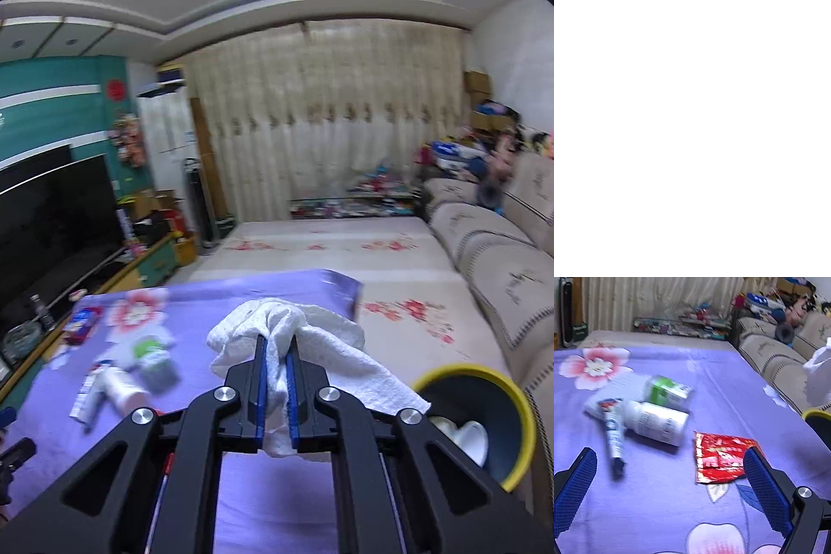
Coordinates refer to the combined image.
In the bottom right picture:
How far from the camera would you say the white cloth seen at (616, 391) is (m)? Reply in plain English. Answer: From where the picture was taken, the white cloth seen at (616, 391) is about 0.320 m away.
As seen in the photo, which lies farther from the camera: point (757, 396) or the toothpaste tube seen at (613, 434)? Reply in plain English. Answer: Between point (757, 396) and the toothpaste tube seen at (613, 434), the greater distance from the camera belongs to point (757, 396).
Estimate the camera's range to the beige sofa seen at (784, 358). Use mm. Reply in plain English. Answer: Seen from the camera, the beige sofa seen at (784, 358) lies at a depth of 1534 mm.
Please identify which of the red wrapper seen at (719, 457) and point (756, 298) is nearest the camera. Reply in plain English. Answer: Of the red wrapper seen at (719, 457) and point (756, 298), the lower depth value goes to the red wrapper seen at (719, 457).
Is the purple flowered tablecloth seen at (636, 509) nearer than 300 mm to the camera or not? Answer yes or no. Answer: Yes.
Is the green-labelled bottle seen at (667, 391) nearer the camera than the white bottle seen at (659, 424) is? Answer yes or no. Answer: No.
